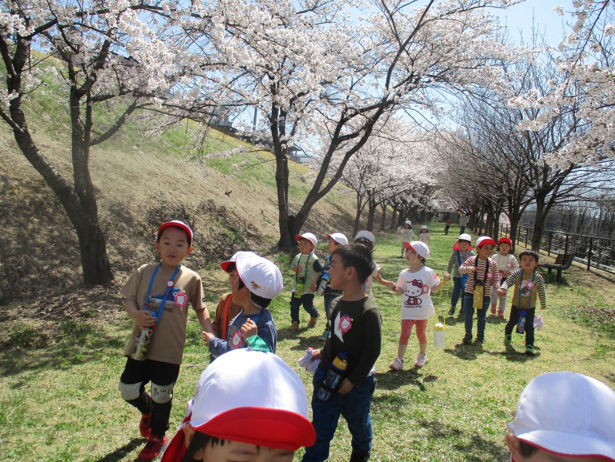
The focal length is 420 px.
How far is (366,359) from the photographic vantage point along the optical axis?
2676 millimetres

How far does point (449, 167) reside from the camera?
1873 centimetres

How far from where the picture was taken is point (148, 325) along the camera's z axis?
9.39 feet

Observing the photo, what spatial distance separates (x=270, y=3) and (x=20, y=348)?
9323 mm

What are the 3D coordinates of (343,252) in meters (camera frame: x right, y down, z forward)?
(0.25, 0.15, 2.96)

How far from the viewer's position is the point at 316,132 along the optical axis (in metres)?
14.4

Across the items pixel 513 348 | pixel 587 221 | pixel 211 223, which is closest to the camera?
pixel 513 348

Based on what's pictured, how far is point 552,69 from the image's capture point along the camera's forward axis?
1166 centimetres

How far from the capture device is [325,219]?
27203 mm

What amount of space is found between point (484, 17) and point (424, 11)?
7.99ft

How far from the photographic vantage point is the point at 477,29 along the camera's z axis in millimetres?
11570

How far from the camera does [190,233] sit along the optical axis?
3160mm

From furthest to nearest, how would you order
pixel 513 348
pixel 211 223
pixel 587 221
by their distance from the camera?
pixel 587 221 > pixel 211 223 > pixel 513 348

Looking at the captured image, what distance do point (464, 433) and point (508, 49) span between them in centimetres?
1114

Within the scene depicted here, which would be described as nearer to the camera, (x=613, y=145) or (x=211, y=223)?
(x=613, y=145)

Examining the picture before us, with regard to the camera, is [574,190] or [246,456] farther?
[574,190]

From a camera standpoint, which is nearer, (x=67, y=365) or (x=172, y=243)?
(x=172, y=243)

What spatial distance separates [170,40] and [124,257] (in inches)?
184

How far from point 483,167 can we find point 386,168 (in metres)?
10.1

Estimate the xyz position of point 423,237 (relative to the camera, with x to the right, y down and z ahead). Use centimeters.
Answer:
(431, 24, 1571)

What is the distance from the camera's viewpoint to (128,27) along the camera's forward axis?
6.35 m

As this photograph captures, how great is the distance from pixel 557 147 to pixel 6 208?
13309mm

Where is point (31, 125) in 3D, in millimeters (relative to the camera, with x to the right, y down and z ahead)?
(-7470, -2843, 11430)
